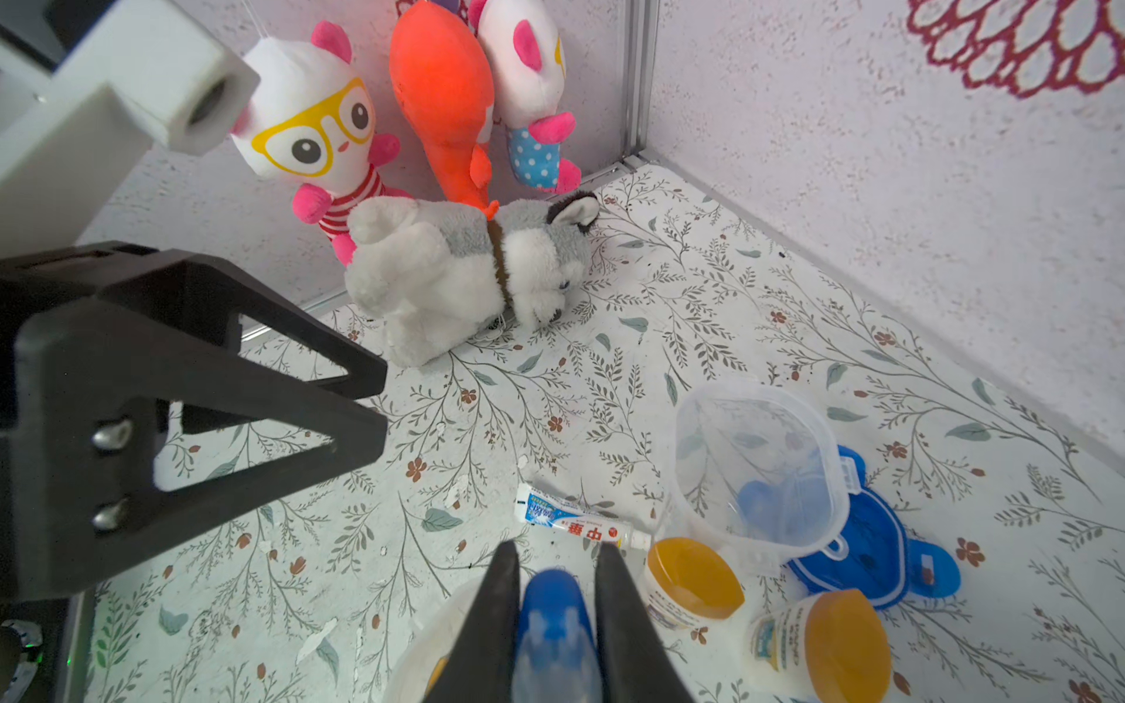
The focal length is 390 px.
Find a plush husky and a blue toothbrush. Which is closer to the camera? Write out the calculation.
Plush husky: at (463, 274), depth ≈ 35.6 cm
Blue toothbrush: at (553, 614), depth ≈ 7.2 cm
Compare the depths: 7.2 < 35.6
Closer to the camera: blue toothbrush
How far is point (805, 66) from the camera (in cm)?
39.1
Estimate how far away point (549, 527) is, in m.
0.307
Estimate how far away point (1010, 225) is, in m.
0.317
